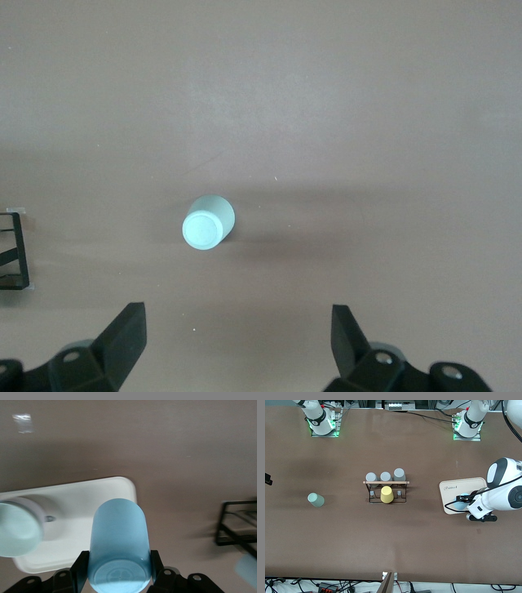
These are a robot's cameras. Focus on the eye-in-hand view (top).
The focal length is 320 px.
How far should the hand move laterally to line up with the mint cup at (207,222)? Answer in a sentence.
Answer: Taken left-right from the claw, the mint cup at (207,222) is located 61 millimetres left.
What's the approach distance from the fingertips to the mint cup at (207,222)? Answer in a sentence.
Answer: Measured along the approach axis, the fingertips are short of the mint cup at (207,222) by 263 millimetres.
